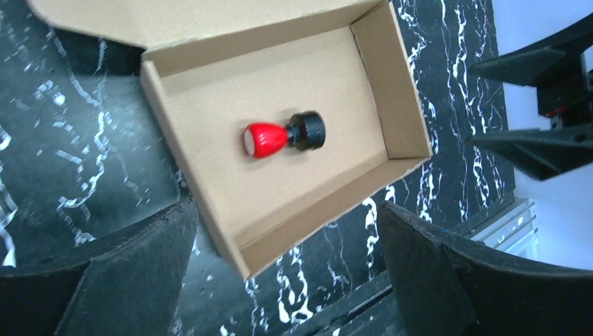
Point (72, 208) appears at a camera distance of 23.7 centimetres.
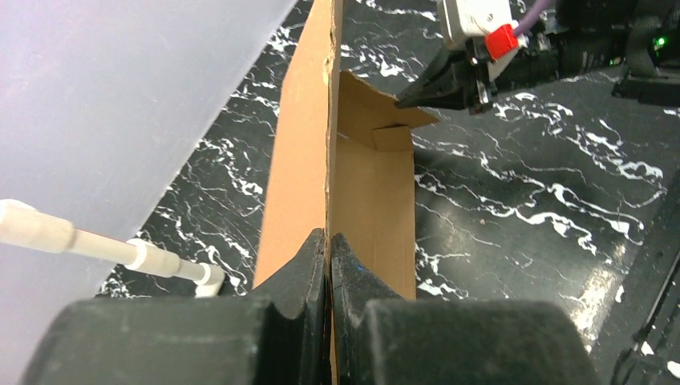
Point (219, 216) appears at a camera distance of 61.9 centimetres.
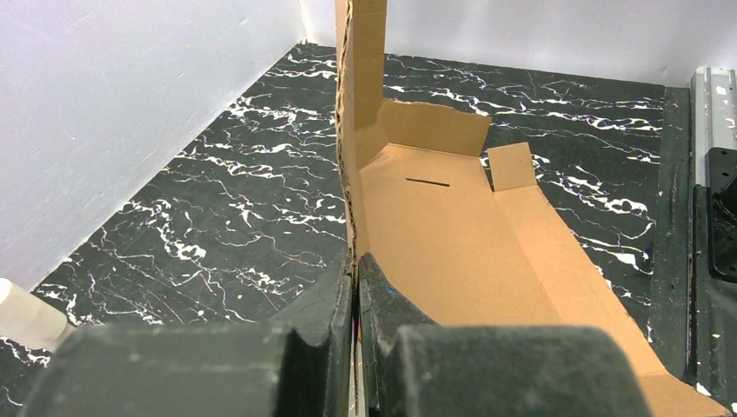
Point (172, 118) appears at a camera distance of 63.9 centimetres.
